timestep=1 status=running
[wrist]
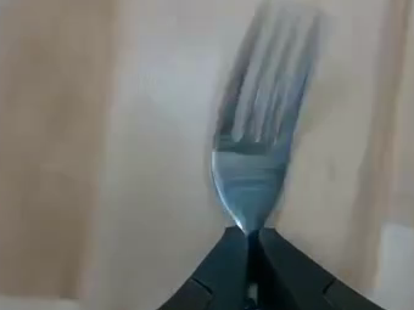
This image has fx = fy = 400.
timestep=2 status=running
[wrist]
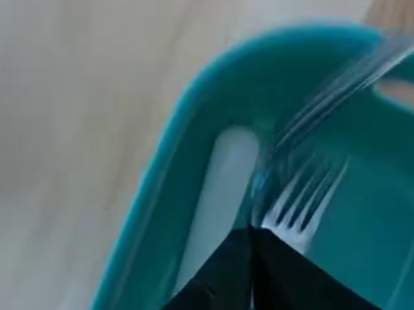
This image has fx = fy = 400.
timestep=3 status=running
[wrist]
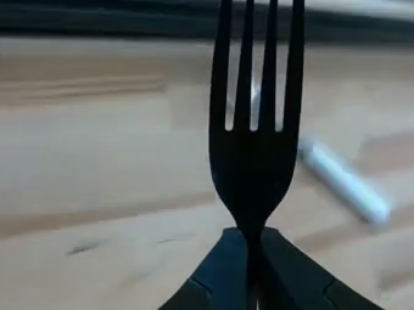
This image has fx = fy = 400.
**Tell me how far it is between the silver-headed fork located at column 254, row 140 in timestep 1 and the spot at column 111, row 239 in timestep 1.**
The straight-line distance between the silver-headed fork located at column 254, row 140 in timestep 1 and the spot at column 111, row 239 in timestep 1 is 4.7 cm.

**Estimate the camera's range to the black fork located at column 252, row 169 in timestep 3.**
Seen from the camera, the black fork located at column 252, row 169 in timestep 3 lies at a depth of 10.4 cm.

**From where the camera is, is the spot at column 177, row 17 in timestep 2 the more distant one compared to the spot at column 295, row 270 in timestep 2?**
Yes.

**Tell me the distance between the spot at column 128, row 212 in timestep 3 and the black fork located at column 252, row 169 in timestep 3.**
The distance separating the spot at column 128, row 212 in timestep 3 and the black fork located at column 252, row 169 in timestep 3 is roughly 11.9 cm.

